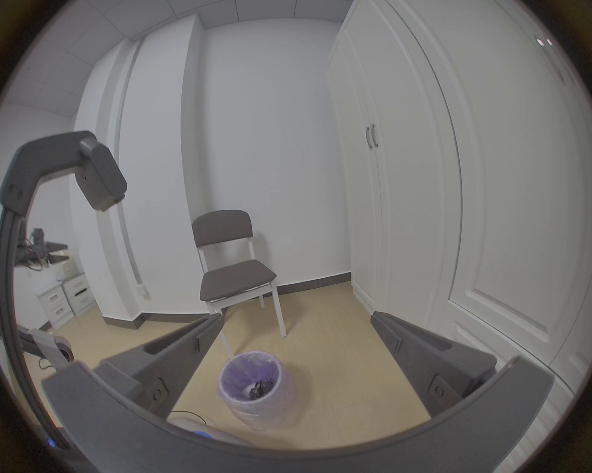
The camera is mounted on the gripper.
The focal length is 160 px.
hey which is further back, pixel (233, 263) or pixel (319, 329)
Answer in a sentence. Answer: Of pixel (233, 263) and pixel (319, 329), the camera is farther from pixel (233, 263).
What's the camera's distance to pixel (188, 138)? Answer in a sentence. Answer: The camera depth at pixel (188, 138) is 0.884 metres.
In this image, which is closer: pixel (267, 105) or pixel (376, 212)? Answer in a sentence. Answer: Comparing pixel (267, 105) with pixel (376, 212), the nearer to the camera is pixel (376, 212).
